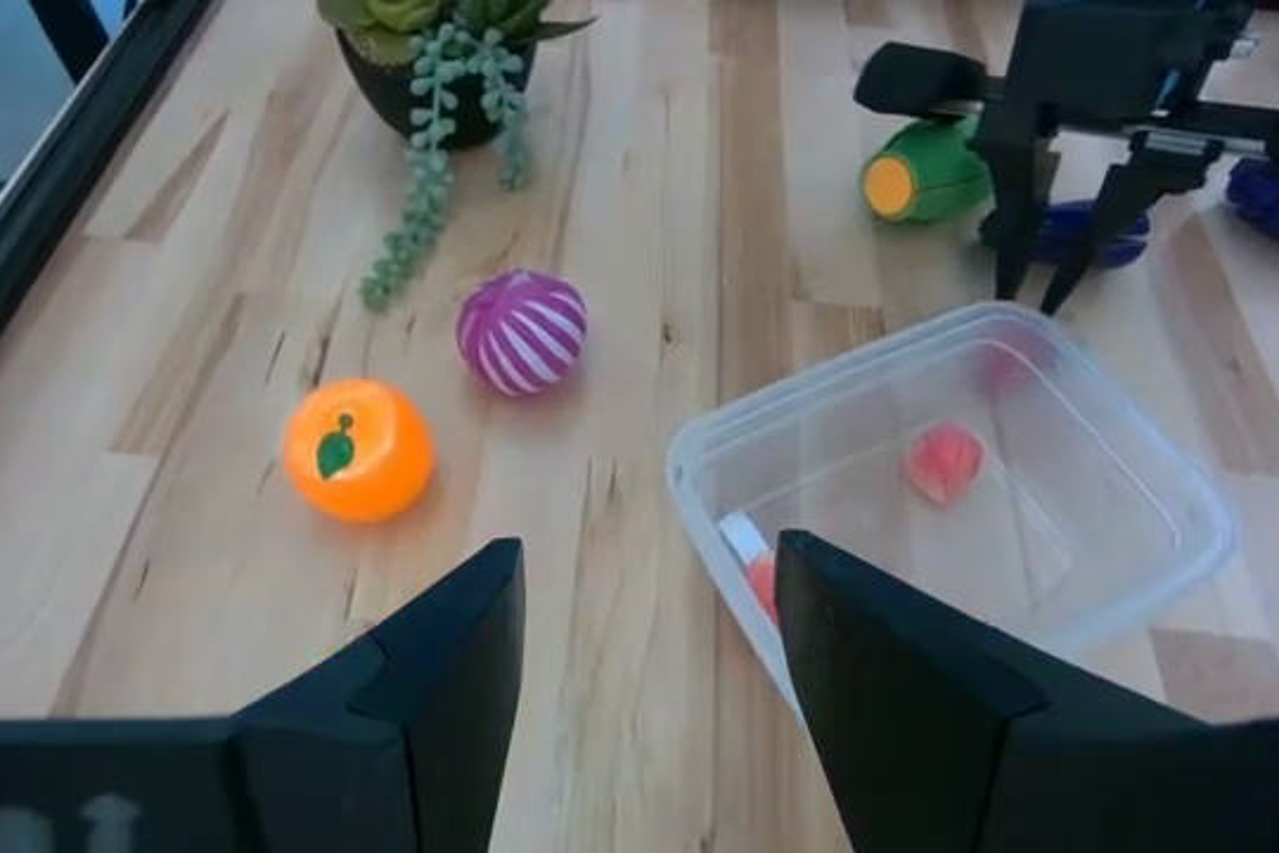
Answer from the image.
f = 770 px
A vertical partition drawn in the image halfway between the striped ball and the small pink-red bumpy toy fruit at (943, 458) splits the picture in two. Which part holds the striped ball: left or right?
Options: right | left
left
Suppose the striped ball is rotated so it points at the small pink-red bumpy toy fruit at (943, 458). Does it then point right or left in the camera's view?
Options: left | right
right
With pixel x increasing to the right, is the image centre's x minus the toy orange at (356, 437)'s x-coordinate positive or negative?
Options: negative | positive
positive
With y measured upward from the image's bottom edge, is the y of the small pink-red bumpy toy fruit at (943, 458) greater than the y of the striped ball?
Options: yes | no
no
